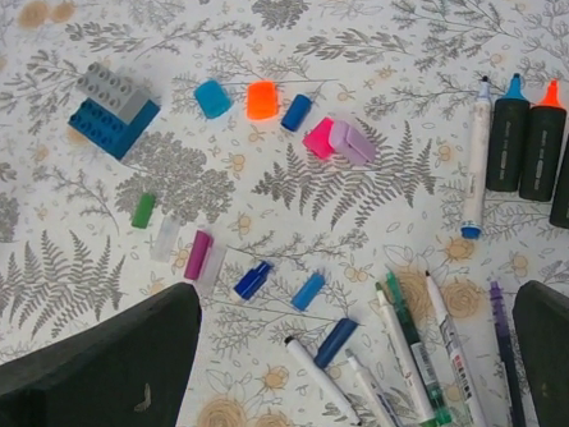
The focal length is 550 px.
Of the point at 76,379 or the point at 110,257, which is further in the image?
the point at 110,257

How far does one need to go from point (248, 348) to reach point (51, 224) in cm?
24.0

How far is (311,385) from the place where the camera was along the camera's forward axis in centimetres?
41.6

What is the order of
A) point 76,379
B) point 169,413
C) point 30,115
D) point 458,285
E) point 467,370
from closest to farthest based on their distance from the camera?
point 76,379, point 169,413, point 467,370, point 458,285, point 30,115

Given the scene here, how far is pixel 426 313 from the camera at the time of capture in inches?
15.81

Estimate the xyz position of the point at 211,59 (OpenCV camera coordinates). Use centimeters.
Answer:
(-6.9, -15.0, 55.5)

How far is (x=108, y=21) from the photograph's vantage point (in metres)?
0.623

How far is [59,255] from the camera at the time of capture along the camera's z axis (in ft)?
1.766

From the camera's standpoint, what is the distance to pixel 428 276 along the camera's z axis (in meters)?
0.403

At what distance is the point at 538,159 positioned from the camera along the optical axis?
15.50 inches

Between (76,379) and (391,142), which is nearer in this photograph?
(76,379)

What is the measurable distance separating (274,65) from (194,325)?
0.414 meters

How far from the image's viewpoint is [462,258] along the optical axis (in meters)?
0.405

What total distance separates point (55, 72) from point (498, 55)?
0.454 m

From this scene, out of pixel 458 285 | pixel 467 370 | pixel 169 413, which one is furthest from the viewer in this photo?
pixel 458 285

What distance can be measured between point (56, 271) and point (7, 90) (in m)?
0.232

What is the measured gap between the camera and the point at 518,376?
1.183 ft

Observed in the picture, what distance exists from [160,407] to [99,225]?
43.5 cm

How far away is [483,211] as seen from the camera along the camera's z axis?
1.324ft

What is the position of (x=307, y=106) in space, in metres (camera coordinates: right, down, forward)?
(0.022, -0.093, 0.489)

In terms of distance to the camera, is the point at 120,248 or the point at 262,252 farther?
the point at 120,248

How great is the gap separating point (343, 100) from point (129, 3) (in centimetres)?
28.3

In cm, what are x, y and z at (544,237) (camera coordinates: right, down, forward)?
(19.2, 1.7, 38.8)
